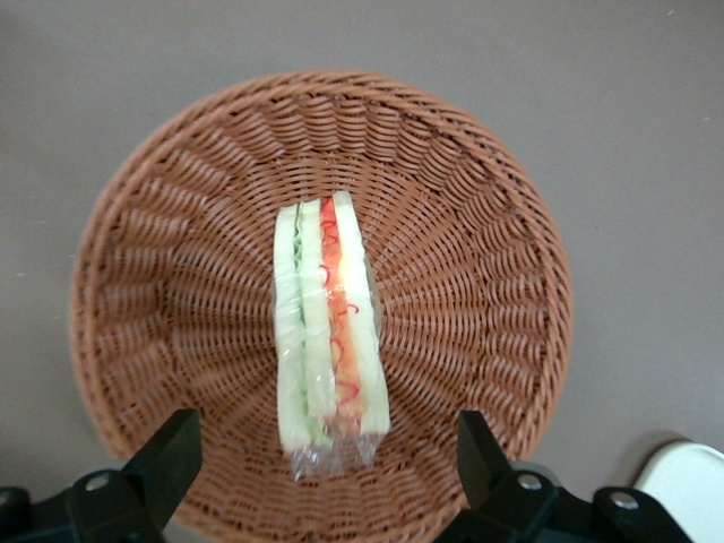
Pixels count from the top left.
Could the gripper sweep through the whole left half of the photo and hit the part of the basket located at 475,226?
no
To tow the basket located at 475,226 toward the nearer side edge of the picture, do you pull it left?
no
